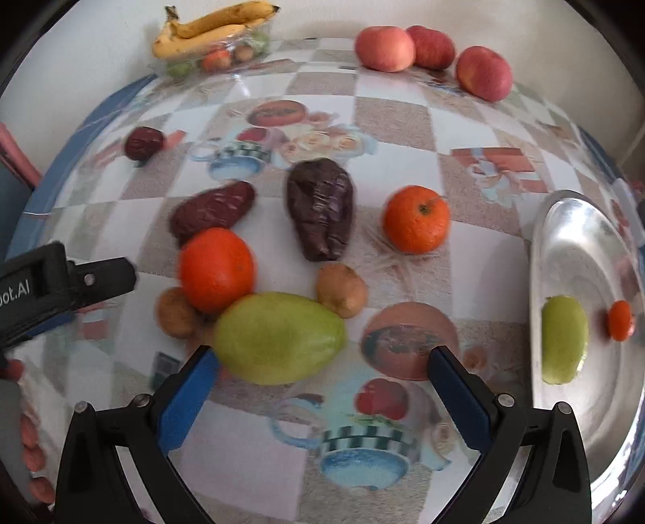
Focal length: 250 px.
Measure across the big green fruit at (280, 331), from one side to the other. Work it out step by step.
Real span ≈ 3.6 cm
Edge pixels: (270, 386), (288, 293)
Span in the image = √((288 - 270)² + (386 - 293)²) = 95 px
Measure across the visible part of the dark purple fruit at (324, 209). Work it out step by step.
Real span ≈ 3.4 cm
Edge pixels: (288, 212), (354, 207)
Span in the image = √((354 - 288)² + (212 - 207)²) = 66 px
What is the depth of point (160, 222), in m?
0.146
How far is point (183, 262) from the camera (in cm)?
9.7
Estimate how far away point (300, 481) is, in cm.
9.0
